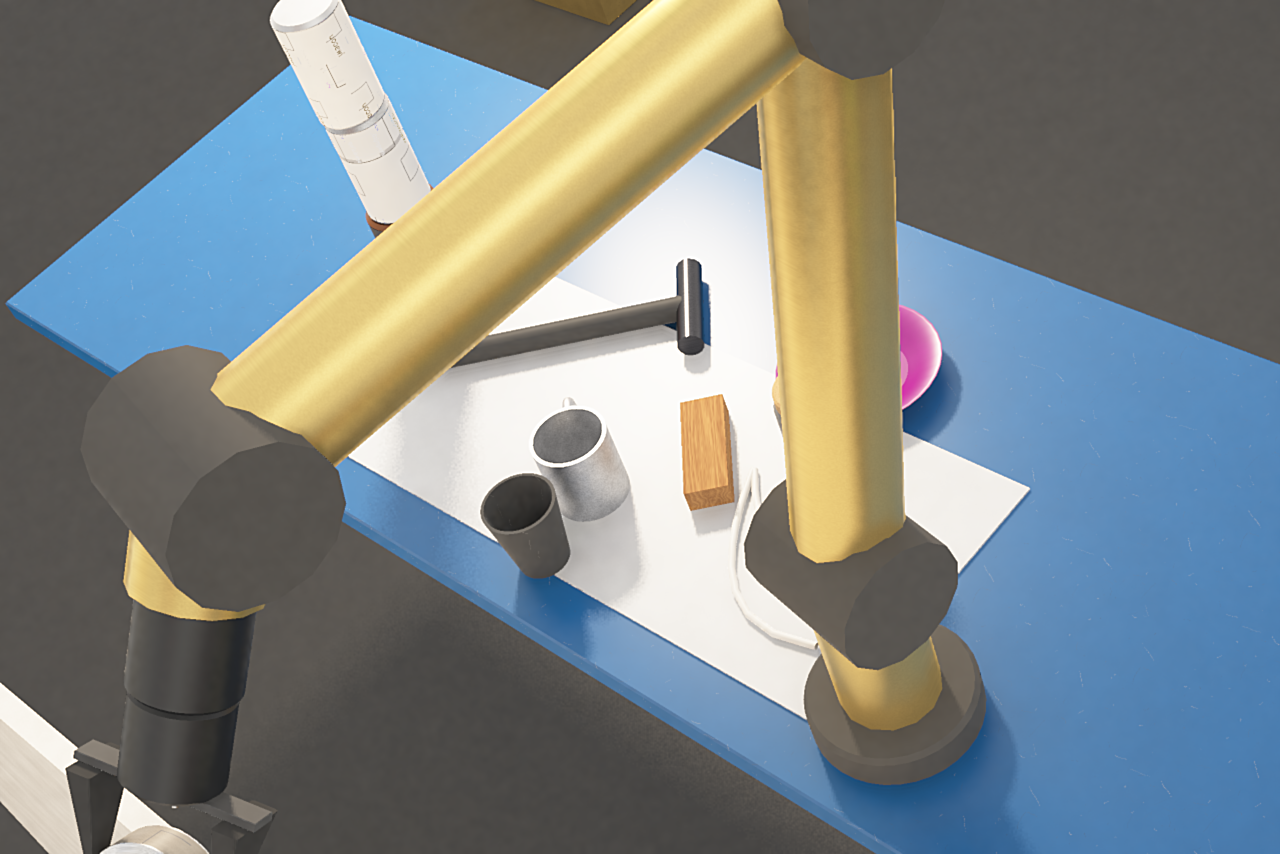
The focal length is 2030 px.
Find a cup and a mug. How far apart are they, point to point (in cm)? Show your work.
Cup: at (527, 523), depth ≈ 183.5 cm
Mug: at (585, 477), depth ≈ 180.8 cm
Difference across the image ≈ 6.8 cm
Depth difference = 183.5 − 180.8 = 2.7 cm
Distance = √(difference across the image² + depth difference²) = √(6.8² + 2.7²) = 7.3 cm
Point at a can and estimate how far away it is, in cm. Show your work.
Location: (328, 61)
Edge pixels: (296, 74), (360, 43)
Apparent span = √((360 − 296)² + (74 − 43)²) = 71 px
Physical span ≈ 6.5 cm
Depth = focal length × physical span / apparent span = 2030 × 6.5 / 71 = 185.8 cm
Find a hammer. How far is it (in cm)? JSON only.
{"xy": [610, 323], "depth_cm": 198.9}
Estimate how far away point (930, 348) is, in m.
1.852
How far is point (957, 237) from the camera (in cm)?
320.4
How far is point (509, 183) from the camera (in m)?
1.124
